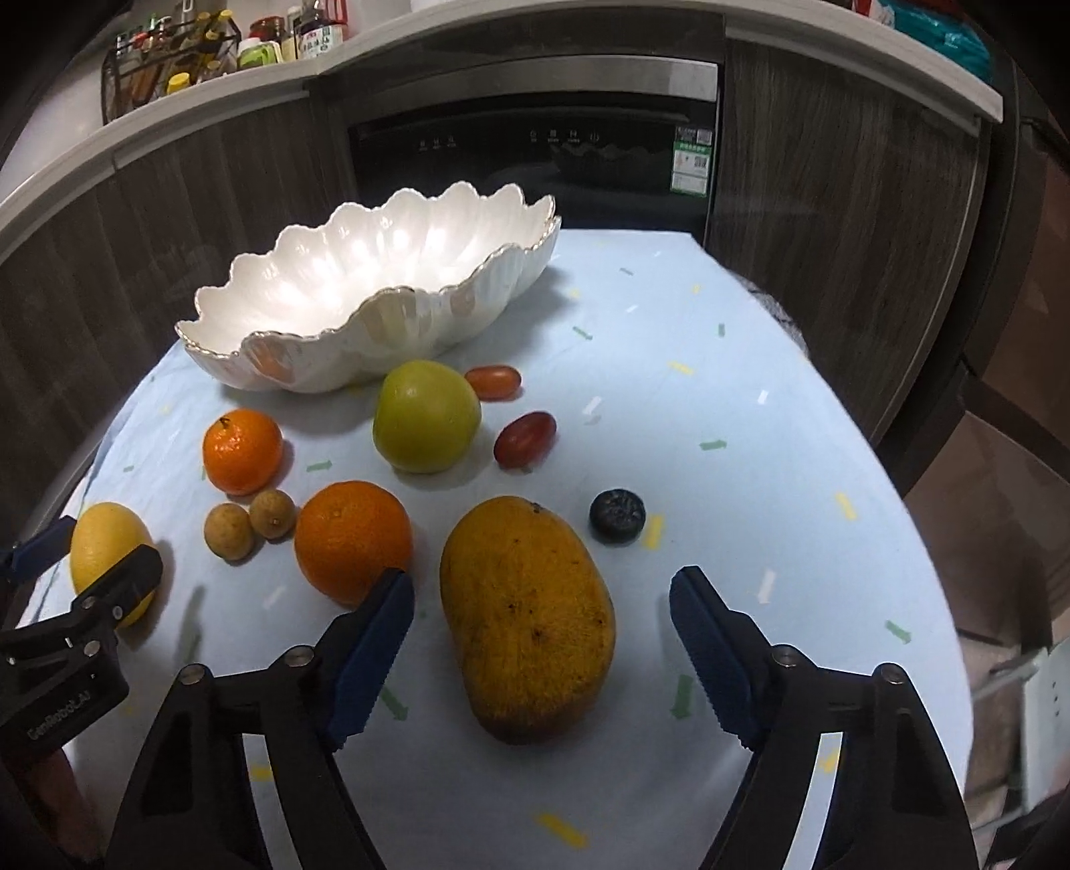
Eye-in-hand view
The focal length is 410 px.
Prompt: will need to grip the dark round fruit at pixel x=617, y=516, how wide is it
Use a full sentence.
Response: The span of the dark round fruit at pixel x=617, y=516 from edge to edge is 2 cm.

Prompt: open gripper how much for the apple at pixel x=426, y=415? Use a full sentence.
Response: The width of the apple at pixel x=426, y=415 is 4 cm.

Prompt: Which of the light blue cloth at pixel x=770, y=469 and the yellow mango at pixel x=529, y=616 is at the front, depth-wise? Use a full sentence.
Response: Between the yellow mango at pixel x=529, y=616 and the light blue cloth at pixel x=770, y=469, the nearer to the camera turns out to be the yellow mango.

Prompt: Estimate the distance from the camera to the white scalloped bowl at pixel x=348, y=268. Use a full sentence.
Response: The camera depth at the white scalloped bowl at pixel x=348, y=268 is 33 cm.

